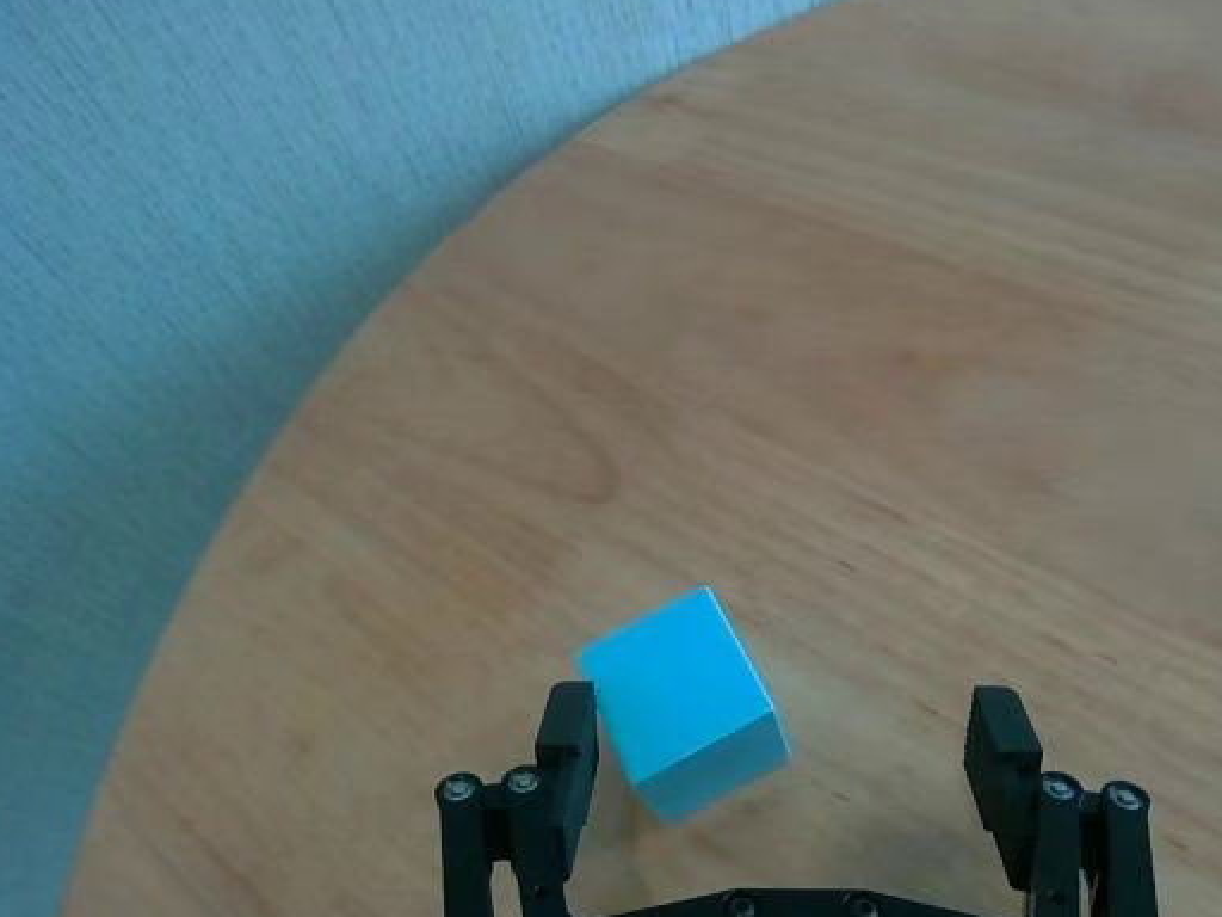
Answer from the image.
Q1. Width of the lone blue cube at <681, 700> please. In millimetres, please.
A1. 30

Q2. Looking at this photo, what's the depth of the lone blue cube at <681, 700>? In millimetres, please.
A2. 175

